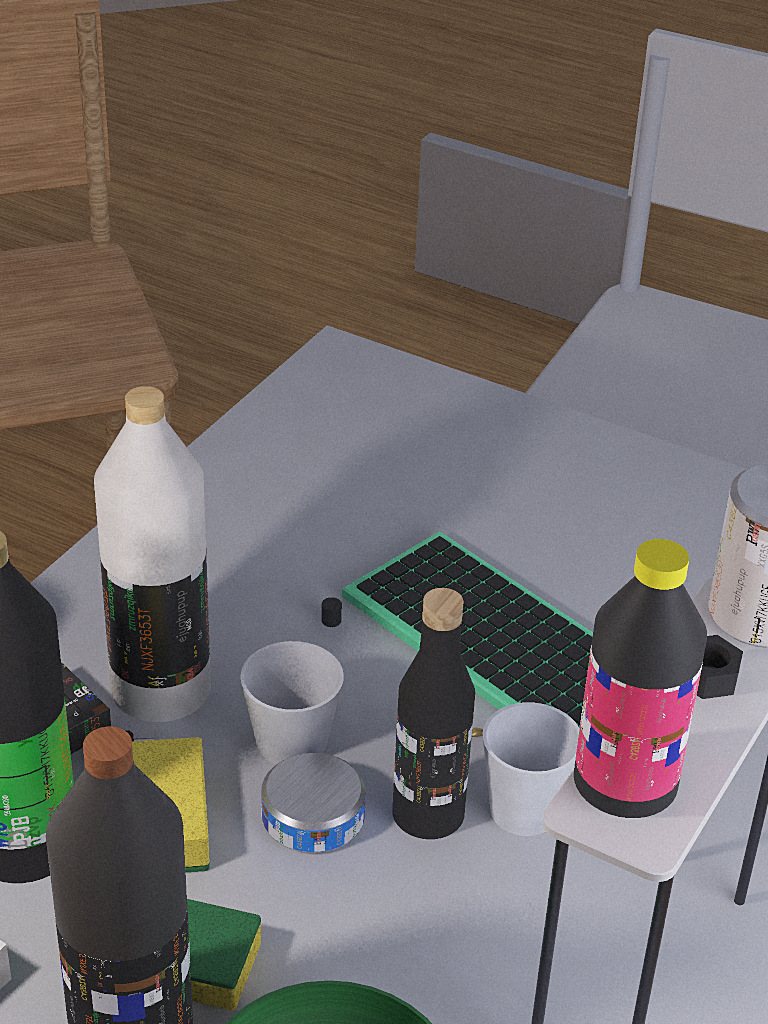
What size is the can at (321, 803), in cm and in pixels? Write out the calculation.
True size ≈ 8.3 cm
Endpoints: (261, 803), (364, 803)
Size in the image = 364 - 261 = 103 px
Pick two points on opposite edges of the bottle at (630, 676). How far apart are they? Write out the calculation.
True size ≈ 6.4 cm
Endpoints: (588, 669), (697, 687)
Size in the image = √((697 - 588)² + (687 - 669)²) = 110 px
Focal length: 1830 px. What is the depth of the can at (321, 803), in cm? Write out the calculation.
Distance = focal length × true size / size in the image = 1830 × 8.3 / 103 = 147.5 cm
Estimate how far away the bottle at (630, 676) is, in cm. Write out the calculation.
Distance = focal length × true size / size in the image = 1830 × 6.4 / 110 = 106.5 cm
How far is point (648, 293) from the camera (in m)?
2.67
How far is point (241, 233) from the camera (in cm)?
368.6
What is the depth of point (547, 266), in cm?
341.9
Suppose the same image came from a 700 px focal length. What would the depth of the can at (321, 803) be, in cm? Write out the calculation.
Distance = focal length × true size / size in the image = 700 × 8.3 / 103 = 56.4 cm
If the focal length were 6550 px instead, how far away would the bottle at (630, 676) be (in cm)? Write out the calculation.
Distance = focal length × true size / size in the image = 6550 × 6.4 / 110 = 381.1 cm
